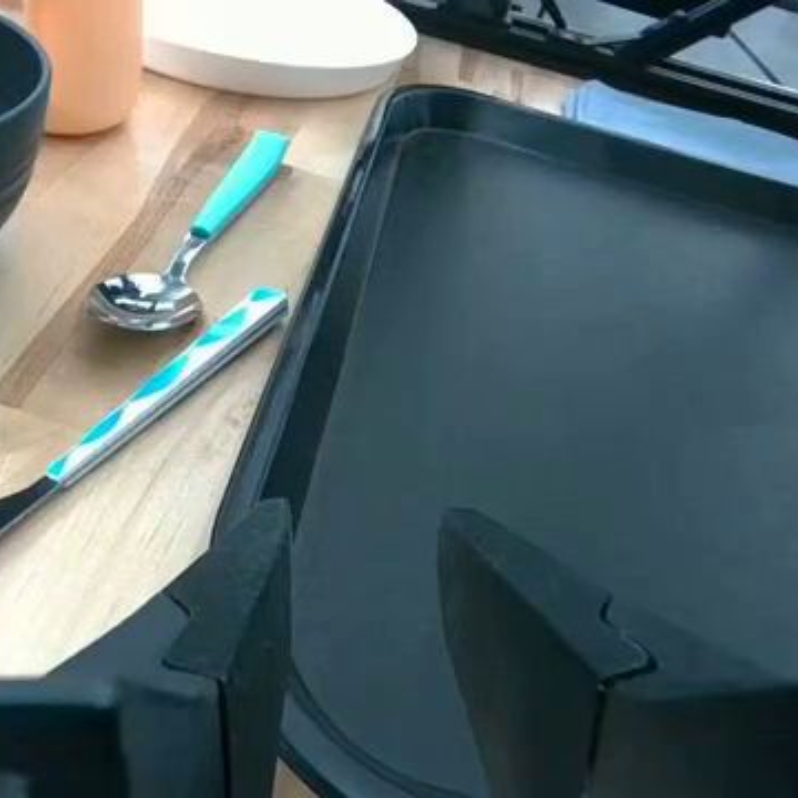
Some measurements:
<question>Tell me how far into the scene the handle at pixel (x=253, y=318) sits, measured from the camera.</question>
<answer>259 mm</answer>
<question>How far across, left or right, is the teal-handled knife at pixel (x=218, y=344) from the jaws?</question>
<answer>left 39 mm</answer>
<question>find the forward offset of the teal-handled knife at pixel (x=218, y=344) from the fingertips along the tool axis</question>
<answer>143 mm</answer>
